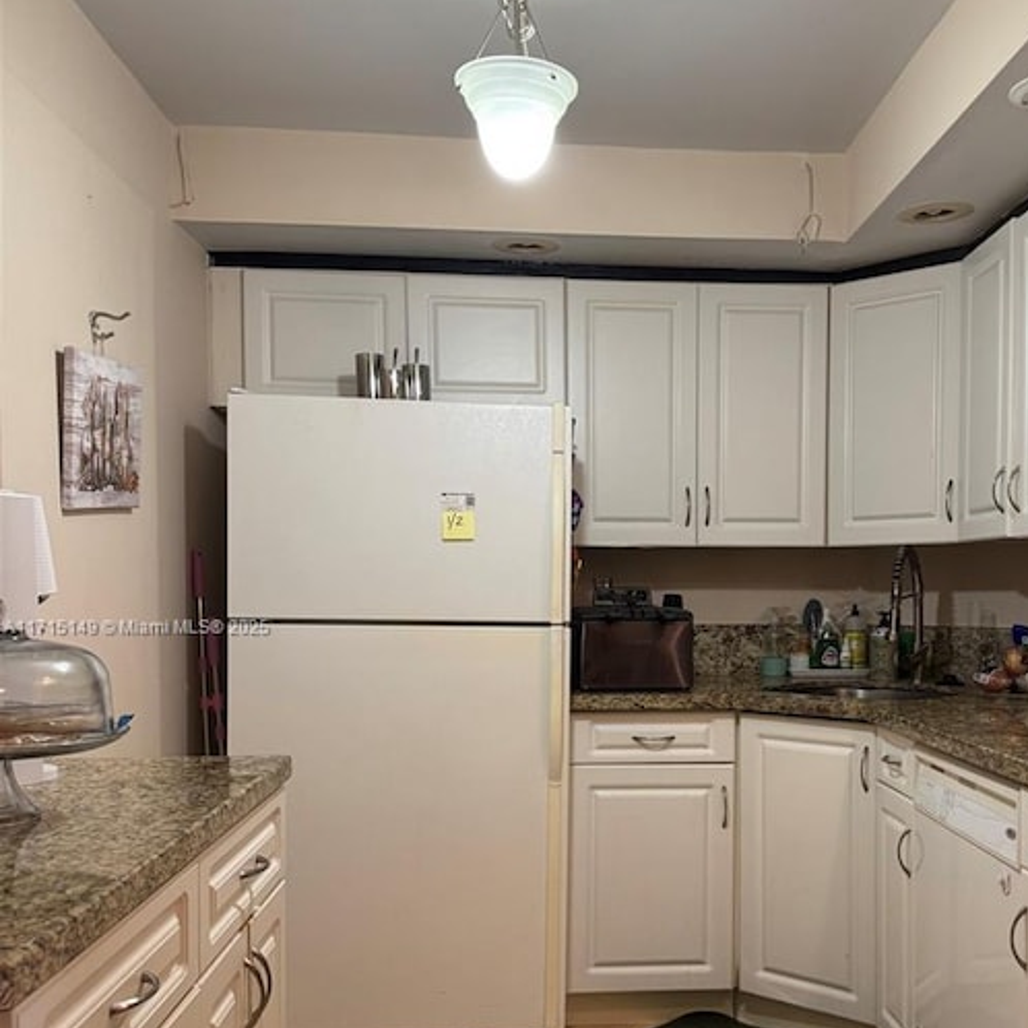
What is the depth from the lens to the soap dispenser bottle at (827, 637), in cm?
380.3
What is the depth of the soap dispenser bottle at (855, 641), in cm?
381.4
